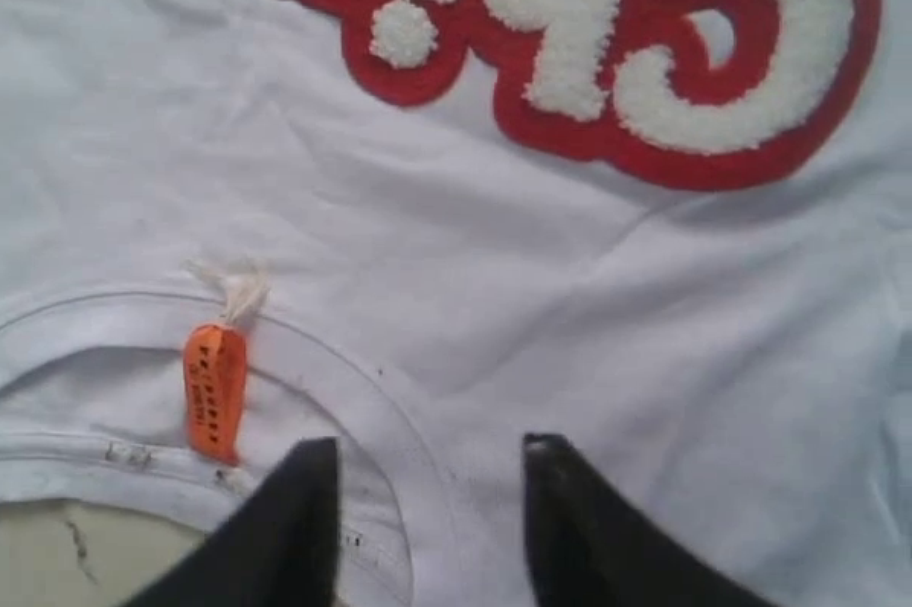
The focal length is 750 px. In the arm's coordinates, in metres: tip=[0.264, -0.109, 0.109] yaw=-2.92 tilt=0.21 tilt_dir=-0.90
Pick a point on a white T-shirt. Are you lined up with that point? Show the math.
White T-shirt: at (673, 289)
Going straight down, the gripper lands at: (462, 327)
Error right in the picture ≈ 0.064 m
Error up in the picture ≈ 0.013 m
Picture right, in the arm's axes = (cos(yaw), sin(yaw)) = (cos(-2.92), sin(-2.92)) = (-0.976, -0.220)
Picture up, in the arm's axes = (-sin(yaw), cos(yaw)) = (0.220, -0.976)
Move = error right × picture right + error up × picture up = 0.064 × (-0.976, -0.220) + 0.013 × (0.220, -0.976) = (-0.060, -0.027) m
New position = tip + move = (0.264, -0.109) + (-0.060, -0.027) = (0.204, -0.136) m
Length of the move = √((-0.060)² + (-0.027)²) = 0.066 m
Lined up (within 0.02 m)? 0.066 ≥ 0.02, so no
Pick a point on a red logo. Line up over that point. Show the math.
Red logo: at (609, 75)
Going straight down, the gripper lands at: (462, 327)
Error right in the picture ≈ 0.043 m
Error up in the picture ≈ 0.077 m
Picture right, in the arm's axes = (cos(yaw), sin(yaw)) = (cos(-2.92), sin(-2.92)) = (-0.976, -0.220)
Picture up, in the arm's axes = (-sin(yaw), cos(yaw)) = (0.220, -0.976)
Move = error right × picture right + error up × picture up = 0.043 × (-0.976, -0.220) + 0.077 × (0.220, -0.976) = (-0.025, -0.085) m
New position = tip + move = (0.264, -0.109) + (-0.025, -0.085) = (0.239, -0.194) m
Length of the move = √((-0.025)² + (-0.085)²) = 0.089 m
Already lined up (within 0.02 m)? 0.089 ≥ 0.02, so no
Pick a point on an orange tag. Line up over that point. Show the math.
Orange tag: at (215, 353)
Going straight down, the gripper lands at: (462, 327)
Error right in the picture ≈ -0.076 m
Error up in the picture ≈ -0.006 m
Picture right, in the arm's axes = (cos(yaw), sin(yaw)) = (cos(-2.92), sin(-2.92)) = (-0.976, -0.220)
Picture up, in the arm's axes = (-sin(yaw), cos(yaw)) = (0.220, -0.976)
Move = error right × picture right + error up × picture up = -0.076 × (-0.976, -0.220) + (-0.006) × (0.220, -0.976) = (0.073, 0.023) m
New position = tip + move = (0.264, -0.109) + (0.073, 0.023) = (0.337, -0.086) m
Length of the move = √(0.073² + 0.023²) = 0.077 m
Already lined up (within 0.02 m)? 0.077 ≥ 0.02, so no
